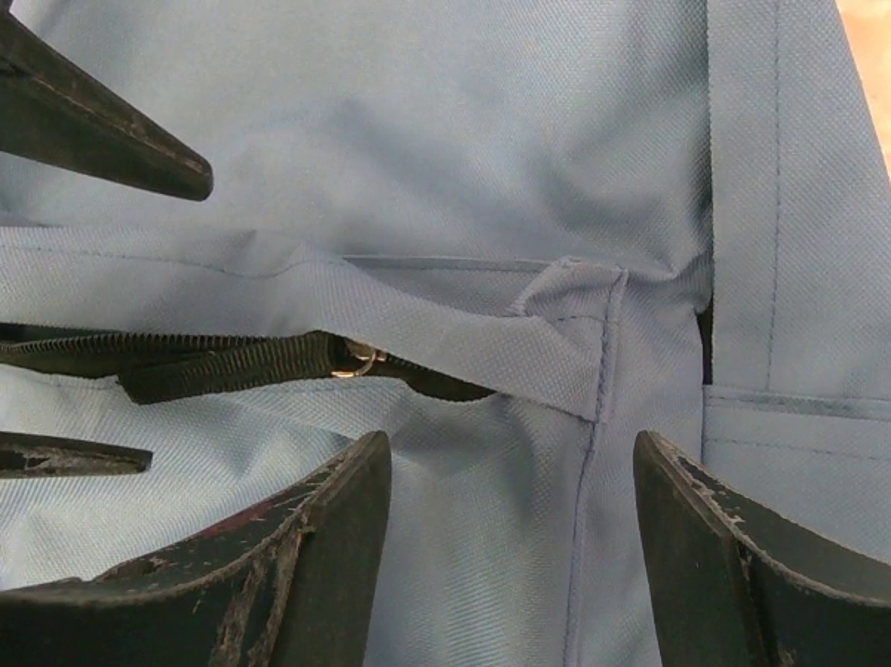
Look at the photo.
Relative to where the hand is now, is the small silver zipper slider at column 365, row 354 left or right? Left
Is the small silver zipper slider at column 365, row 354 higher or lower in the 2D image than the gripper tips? Higher
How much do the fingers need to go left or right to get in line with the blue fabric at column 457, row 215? Left 1.8 cm
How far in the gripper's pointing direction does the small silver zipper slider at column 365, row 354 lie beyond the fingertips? Approximately 1.8 cm
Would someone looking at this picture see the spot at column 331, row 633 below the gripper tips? Yes
